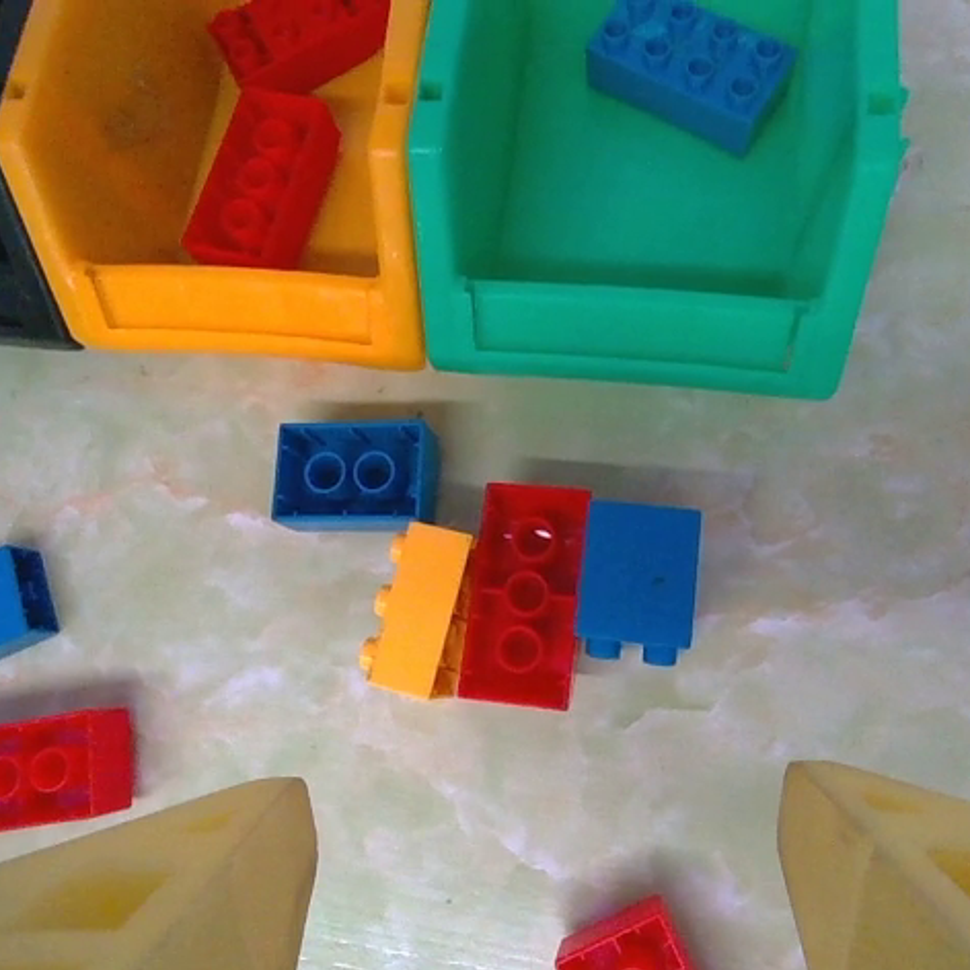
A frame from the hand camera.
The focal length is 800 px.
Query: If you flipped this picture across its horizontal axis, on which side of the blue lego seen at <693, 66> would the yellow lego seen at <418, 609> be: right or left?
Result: Left.
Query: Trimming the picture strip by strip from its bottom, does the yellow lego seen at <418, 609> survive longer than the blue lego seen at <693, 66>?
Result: No.
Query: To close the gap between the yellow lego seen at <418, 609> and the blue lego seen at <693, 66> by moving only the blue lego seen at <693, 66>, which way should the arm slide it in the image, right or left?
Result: Left.
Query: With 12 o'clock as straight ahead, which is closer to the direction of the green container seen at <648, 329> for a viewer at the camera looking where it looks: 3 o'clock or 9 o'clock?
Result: 3 o'clock.
